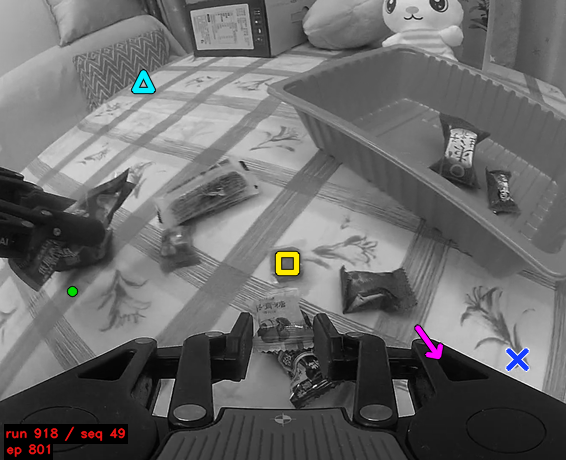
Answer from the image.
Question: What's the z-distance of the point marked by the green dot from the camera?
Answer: 22.3 cm

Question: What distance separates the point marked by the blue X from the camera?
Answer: 14.5 cm

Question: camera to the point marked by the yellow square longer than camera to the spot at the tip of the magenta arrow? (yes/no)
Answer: yes

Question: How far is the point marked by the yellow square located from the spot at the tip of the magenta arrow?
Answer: 13.7 cm

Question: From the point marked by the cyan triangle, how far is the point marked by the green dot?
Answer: 48.2 cm

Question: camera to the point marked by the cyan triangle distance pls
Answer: 54.3 cm

